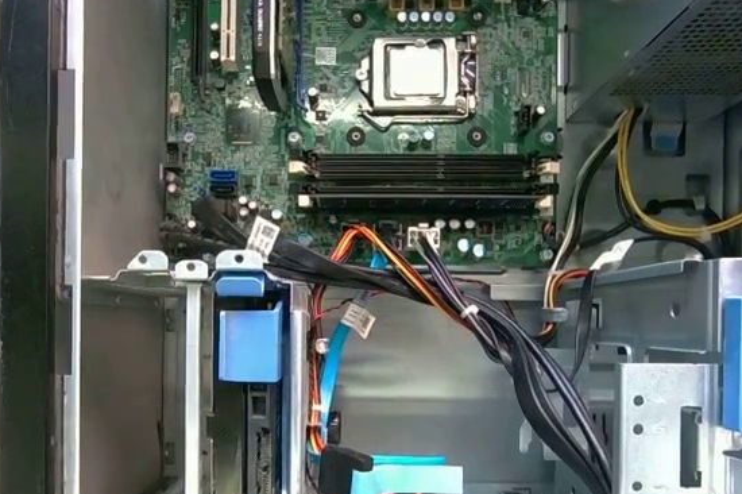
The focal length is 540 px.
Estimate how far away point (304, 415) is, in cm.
21.8
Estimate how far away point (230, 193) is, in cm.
33.3
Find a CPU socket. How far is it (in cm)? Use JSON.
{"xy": [409, 76], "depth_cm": 32.9}
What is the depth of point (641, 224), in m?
0.296
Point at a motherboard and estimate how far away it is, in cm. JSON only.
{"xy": [397, 114], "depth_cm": 33.2}
